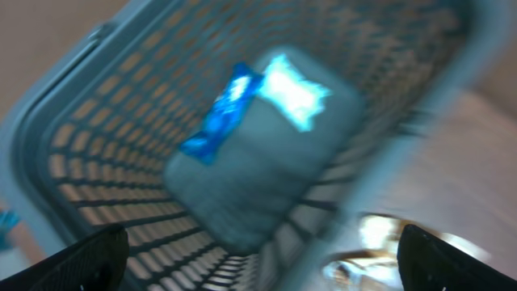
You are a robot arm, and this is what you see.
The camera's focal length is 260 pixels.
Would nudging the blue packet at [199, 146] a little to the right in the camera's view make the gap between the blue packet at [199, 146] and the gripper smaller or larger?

smaller

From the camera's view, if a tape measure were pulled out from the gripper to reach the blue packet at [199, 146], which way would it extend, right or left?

left

